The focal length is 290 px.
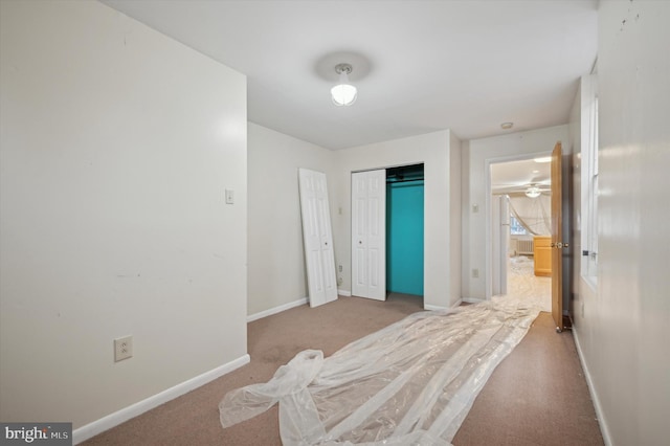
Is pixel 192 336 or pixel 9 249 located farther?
pixel 192 336

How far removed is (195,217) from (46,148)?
853 millimetres

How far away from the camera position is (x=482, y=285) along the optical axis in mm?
4254

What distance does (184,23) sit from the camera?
1865 millimetres

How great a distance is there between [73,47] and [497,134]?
4.45 m

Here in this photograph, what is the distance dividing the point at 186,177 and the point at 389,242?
12.3ft

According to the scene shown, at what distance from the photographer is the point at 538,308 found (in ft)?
13.0

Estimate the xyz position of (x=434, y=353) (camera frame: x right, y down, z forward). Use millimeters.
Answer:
(851, 1109, 2510)

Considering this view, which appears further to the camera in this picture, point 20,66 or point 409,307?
point 409,307

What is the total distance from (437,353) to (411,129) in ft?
8.93

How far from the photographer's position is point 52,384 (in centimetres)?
149

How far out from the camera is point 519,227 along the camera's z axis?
11.2 metres

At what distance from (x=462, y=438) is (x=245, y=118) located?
2.63m

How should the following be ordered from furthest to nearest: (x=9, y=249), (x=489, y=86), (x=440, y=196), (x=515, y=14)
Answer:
(x=440, y=196) > (x=489, y=86) > (x=515, y=14) > (x=9, y=249)

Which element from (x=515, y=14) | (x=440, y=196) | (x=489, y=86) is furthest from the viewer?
(x=440, y=196)

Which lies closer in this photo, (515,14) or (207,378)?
(515,14)

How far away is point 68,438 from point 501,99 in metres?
4.11

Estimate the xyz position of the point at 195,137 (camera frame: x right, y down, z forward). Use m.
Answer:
(-1.01, -0.62, 2.13)

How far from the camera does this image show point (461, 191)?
4391 mm

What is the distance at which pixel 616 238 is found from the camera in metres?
1.36

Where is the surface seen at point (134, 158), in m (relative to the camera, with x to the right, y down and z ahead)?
(-1.24, -0.40, 1.82)

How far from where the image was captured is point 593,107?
2.48 metres

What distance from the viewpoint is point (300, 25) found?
6.19ft
